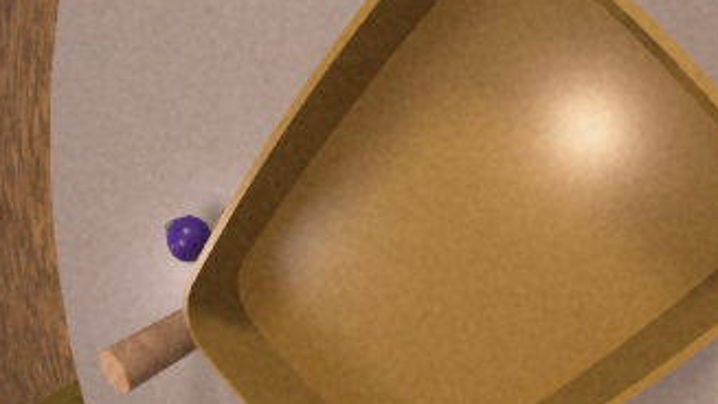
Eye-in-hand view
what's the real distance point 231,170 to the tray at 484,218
15.8 cm
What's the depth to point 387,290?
25.9 cm
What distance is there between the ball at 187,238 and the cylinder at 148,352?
7.4 cm
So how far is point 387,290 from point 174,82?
19.4 cm
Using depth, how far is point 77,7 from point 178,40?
15.0 cm
